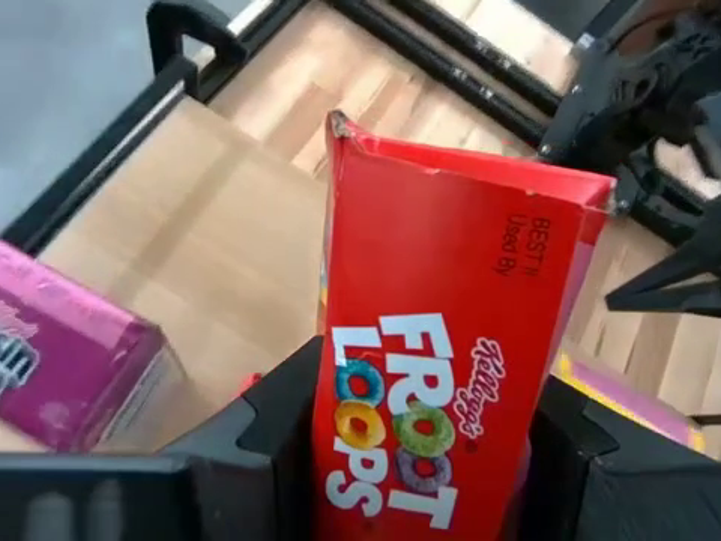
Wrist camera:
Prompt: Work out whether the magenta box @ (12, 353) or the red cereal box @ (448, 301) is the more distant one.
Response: magenta box

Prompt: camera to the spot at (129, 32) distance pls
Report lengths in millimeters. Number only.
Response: 1386

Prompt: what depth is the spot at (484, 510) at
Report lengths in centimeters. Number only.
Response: 6.6

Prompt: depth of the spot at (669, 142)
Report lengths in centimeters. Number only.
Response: 47.3

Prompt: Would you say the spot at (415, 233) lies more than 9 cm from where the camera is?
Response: No

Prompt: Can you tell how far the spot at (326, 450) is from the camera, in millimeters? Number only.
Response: 68

